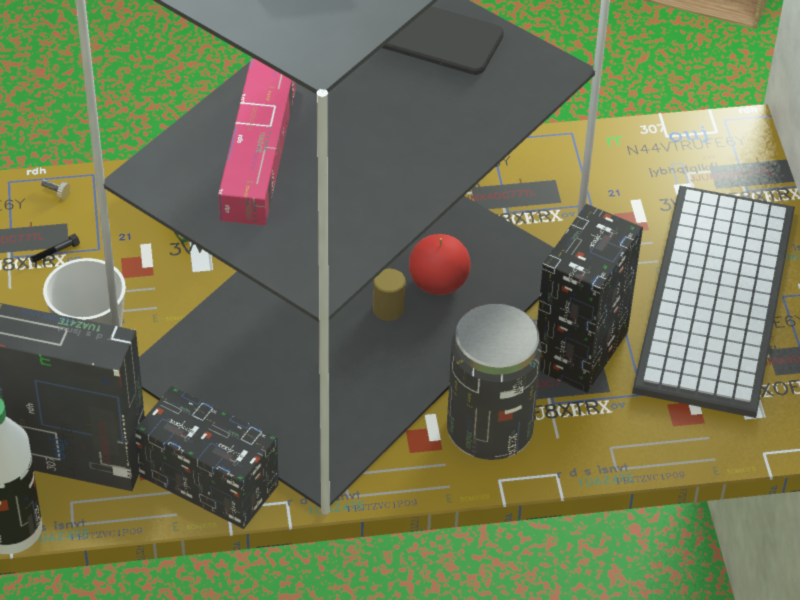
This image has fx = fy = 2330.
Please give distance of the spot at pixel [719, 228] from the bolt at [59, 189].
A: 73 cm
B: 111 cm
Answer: A: 73 cm
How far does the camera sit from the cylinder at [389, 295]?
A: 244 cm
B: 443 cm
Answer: A: 244 cm
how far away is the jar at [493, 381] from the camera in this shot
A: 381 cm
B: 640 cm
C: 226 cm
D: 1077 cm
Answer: C: 226 cm
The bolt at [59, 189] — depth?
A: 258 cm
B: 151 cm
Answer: A: 258 cm
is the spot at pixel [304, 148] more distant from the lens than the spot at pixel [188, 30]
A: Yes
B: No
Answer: B: No
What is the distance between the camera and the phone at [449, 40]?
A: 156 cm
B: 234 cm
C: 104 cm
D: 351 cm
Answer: B: 234 cm
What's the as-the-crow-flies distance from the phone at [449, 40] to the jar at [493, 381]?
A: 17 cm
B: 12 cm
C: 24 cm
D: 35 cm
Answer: D: 35 cm
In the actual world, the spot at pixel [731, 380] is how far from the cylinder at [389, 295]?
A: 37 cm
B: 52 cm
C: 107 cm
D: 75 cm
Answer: A: 37 cm
